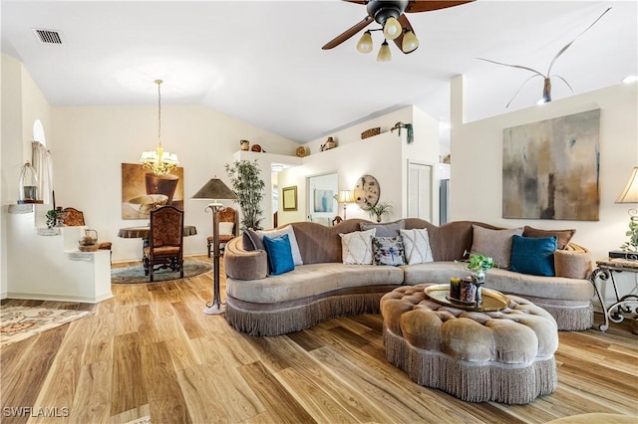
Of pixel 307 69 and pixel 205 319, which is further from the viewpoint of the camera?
pixel 307 69

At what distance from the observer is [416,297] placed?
7.33ft

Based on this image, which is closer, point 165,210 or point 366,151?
point 165,210

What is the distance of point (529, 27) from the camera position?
10.4 feet

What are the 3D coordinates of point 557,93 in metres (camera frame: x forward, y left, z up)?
(4.51, -3.79, 1.89)

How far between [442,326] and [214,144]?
6.49 metres

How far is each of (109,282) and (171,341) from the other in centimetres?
190

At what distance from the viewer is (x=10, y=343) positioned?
2326mm

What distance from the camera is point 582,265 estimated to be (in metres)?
2.68

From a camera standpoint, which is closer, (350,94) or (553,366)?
(553,366)

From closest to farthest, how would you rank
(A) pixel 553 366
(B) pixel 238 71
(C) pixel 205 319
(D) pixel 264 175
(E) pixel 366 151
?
(A) pixel 553 366
(C) pixel 205 319
(B) pixel 238 71
(E) pixel 366 151
(D) pixel 264 175

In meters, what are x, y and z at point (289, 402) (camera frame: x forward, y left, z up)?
(1.66, 0.17, -1.12)

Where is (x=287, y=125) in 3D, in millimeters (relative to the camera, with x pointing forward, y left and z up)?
(7047, 780, 2143)

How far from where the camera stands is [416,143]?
17.2 feet

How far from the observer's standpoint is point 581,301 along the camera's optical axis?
261 centimetres

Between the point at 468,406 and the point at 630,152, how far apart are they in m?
3.10

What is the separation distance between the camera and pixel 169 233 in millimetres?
4422

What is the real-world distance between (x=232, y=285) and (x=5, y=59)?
419 centimetres

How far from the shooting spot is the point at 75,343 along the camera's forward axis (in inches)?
92.8

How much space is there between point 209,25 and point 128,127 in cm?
369

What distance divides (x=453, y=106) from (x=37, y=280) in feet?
20.3

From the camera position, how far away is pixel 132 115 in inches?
237

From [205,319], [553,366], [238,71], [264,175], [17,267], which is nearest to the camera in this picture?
[553,366]
